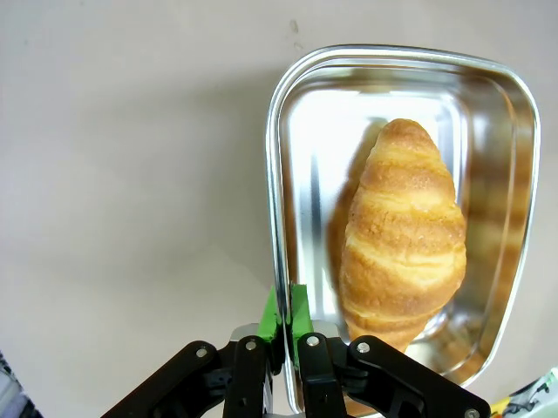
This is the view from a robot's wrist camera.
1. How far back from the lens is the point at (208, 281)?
The camera is 21.3 centimeters from the point at (208, 281).
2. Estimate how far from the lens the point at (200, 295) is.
Roughly 21.6 centimeters from the viewpoint.
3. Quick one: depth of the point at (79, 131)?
Depth: 17.4 centimeters.
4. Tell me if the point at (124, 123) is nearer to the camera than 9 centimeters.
No.
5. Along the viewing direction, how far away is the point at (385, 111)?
Roughly 17.2 centimeters.
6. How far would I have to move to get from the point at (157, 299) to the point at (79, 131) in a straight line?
Around 13.0 centimeters, point to point.
